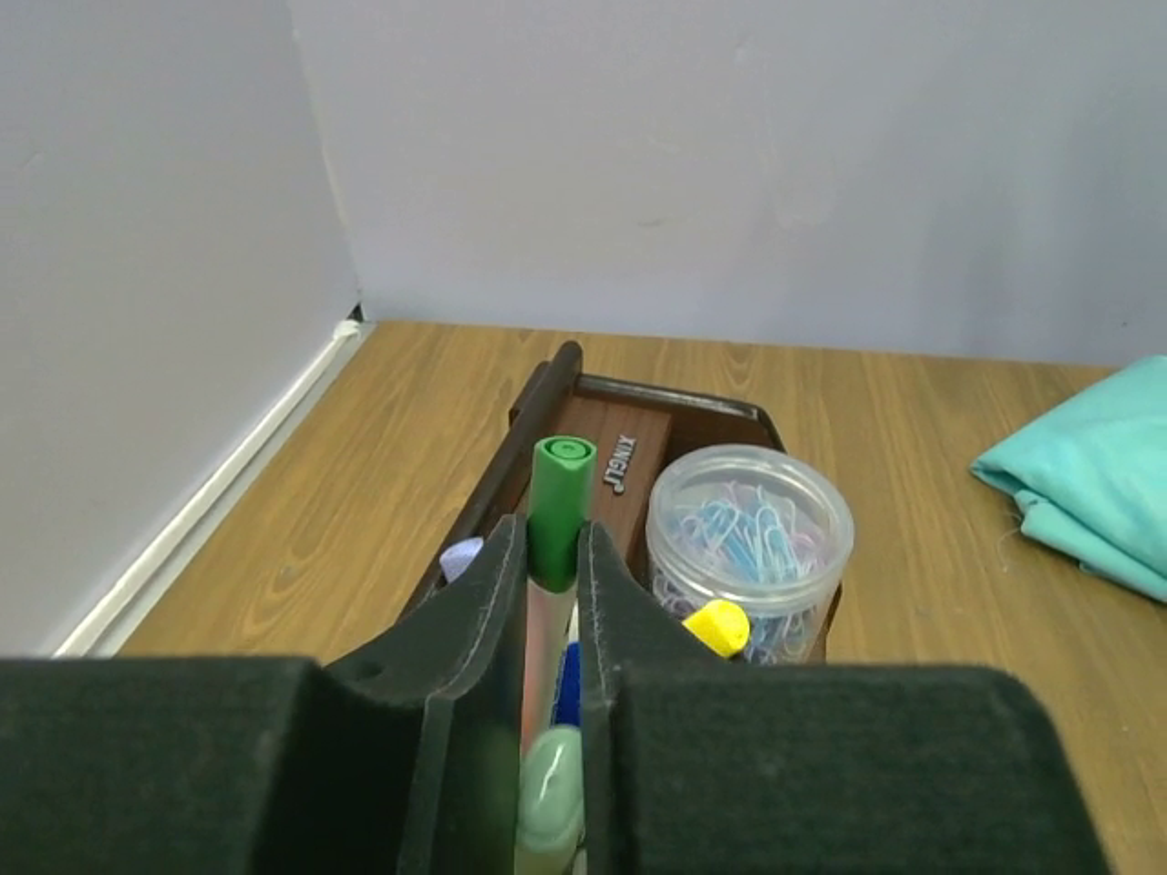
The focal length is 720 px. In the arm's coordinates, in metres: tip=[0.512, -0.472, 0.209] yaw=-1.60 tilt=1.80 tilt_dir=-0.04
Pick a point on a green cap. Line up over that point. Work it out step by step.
Green cap: at (557, 500)
Spot straight below the gripper: (557, 536)
Error right in the picture: about 0.001 m
Error up in the picture: about -0.007 m, ignoring height (the point only appears above the landing spot because of the viewpoint)
Picture right, in the arm's axes = (cos(yaw), sin(yaw)) = (cos(-1.60), sin(-1.60)) = (-0.029, -1.000)
Picture up, in the arm's axes = (-sin(yaw), cos(yaw)) = (1.000, -0.029)
Move = error right * picture right + error up * picture up = 0.001 * (-0.029, -1.000) + (-0.007) * (1.000, -0.029) = (-0.007, -0.001) m
New position = tip + move = (0.512, -0.472) + (-0.007, -0.001) = (0.505, -0.473) m
Distance to move = sqrt((-0.007)^2 + (-0.001)^2) = 0.007 m
Lined up already (within 0.02 m)? 0.007 < 0.02, so yes
